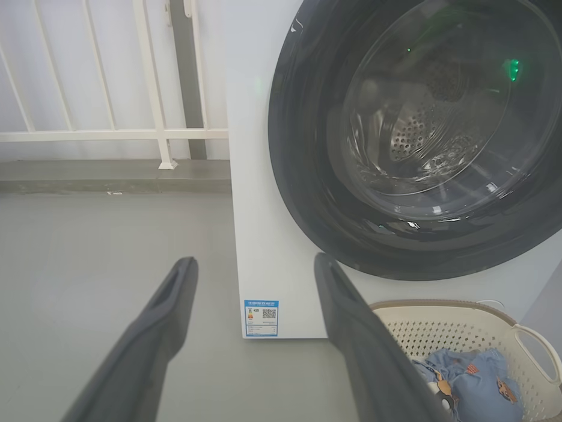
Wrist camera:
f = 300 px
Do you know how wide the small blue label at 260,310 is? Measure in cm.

6.7 cm or so.

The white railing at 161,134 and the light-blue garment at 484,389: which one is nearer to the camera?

The nearer one is the light-blue garment.

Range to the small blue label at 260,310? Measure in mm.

I'd say 581 mm.

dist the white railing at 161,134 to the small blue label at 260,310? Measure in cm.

Roughly 100.5 cm in a straight line.

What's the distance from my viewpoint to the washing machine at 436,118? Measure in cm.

Its depth is about 43.3 cm.

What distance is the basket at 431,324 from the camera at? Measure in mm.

Somewhere near 577 mm.

